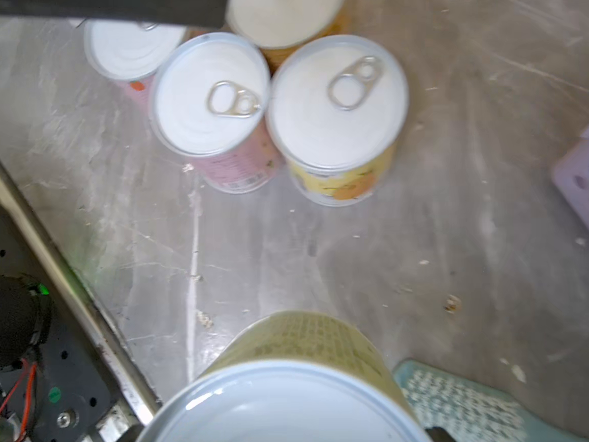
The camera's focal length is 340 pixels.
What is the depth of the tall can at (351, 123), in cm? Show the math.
Actual size ≈ 7.2 cm
Opposite edges: (270, 103), (398, 135)
Size in pixels = √((398 − 270)² + (135 − 103)²) = 132 px
Depth = focal length × actual size / size in pixels = 340 × 7.2 / 132 = 18.5 cm
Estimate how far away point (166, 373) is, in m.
0.246
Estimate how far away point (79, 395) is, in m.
0.244
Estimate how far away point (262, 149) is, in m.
0.219
